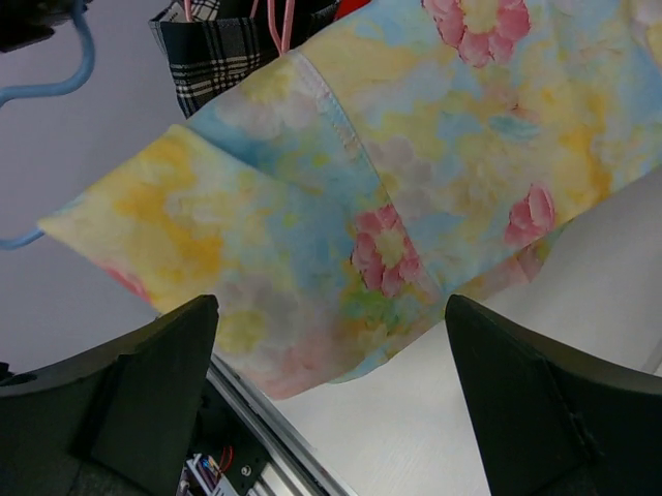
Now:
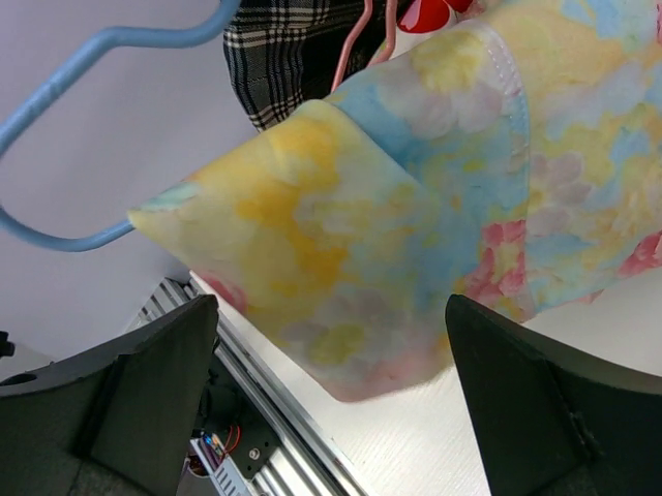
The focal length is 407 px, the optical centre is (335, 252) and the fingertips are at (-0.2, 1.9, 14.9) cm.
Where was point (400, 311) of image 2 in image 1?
[288, 293]
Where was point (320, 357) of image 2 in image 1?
[227, 344]
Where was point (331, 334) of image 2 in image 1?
[230, 320]
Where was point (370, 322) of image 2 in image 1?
[264, 307]
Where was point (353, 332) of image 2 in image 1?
[252, 318]
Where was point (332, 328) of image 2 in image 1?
[230, 314]
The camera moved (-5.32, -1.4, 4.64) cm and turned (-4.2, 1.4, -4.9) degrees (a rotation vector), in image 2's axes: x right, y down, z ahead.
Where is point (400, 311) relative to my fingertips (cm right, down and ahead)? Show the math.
Match in image 1: (288, 293)
Lens distortion: small
Without the rotation = (288, 293) rotated by (4.2, -1.4, 4.9) degrees = (276, 259)
Shift in x = 276 - 400 = -124 px
Pixels from centre = 276 - 335 = -59 px
Depth = (focal length × move right - pixels from centre × move ahead) / shift = (407 × (-5.32) - (-59) × 4.64) / (-124) = (-2165.24 - (-273.76)) / (-124) = -1891.48 / (-124) = 15.3 cm
Right of the camera = (x - centre x) × depth / focal length = (400 - 335) × 15.3 / 407 = 2.4 cm
Down from the camera = (y - centre y) × depth / focal length = (311 - 252) × 15.3 / 407 = 2.2 cm
Offset = (right, down, depth) - fingertips = (2.4, 2.2, 15.3) - (-0.2, 1.9, 14.9) = (2.6, 0.3, 0.4) cm
Is that point where the fingertips would close? maybe
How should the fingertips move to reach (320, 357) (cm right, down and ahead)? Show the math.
Match in image 1: (227, 344)
Lens distortion: small
Without the rotation = (227, 344) rotated by (4.2, -1.4, 4.9) degrees = (212, 304)
Shift in x = 212 - 320 = -108 px
Pixels from centre = 212 - 335 = -123 px
Depth = (focal length × move right - pixels from centre × move ahead) / shift = (407 × (-5.32) - (-123) × 4.64) / (-108) = (-2165.24 - (-570.72)) / (-108) = -1594.52 / (-108) = 14.8 cm
Right of the camera = (x - centre x) × depth / focal length = (320 - 335) × 14.8 / 407 = -0.5 cm
Down from the camera = (y - centre y) × depth / focal length = (357 - 252) × 14.8 / 407 = 3.8 cm
Offset = (right, down, depth) - fingertips = (-0.5, 3.8, 14.8) - (-0.2, 1.9, 14.9) = (-0.3, 1.9, -0.1) cm
Is that point where the fingertips would close? maybe
